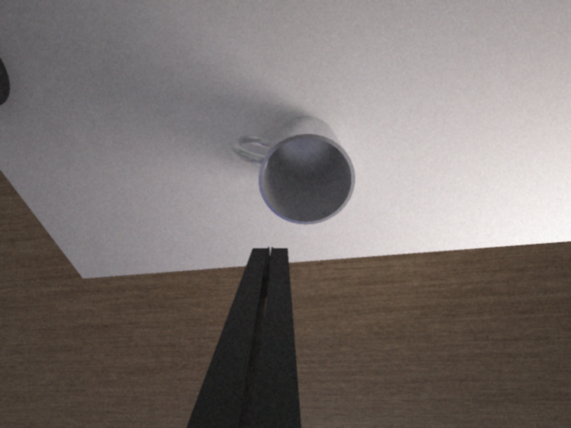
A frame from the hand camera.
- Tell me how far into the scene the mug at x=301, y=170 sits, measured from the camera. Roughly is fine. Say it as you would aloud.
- two hundred ninety-seven millimetres
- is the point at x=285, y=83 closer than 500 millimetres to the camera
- yes
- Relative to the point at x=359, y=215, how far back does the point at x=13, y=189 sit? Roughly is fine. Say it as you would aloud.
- eight hundred forty-four millimetres
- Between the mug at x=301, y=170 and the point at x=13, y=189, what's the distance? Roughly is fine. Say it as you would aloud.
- one thousand six hundred twenty-eight millimetres
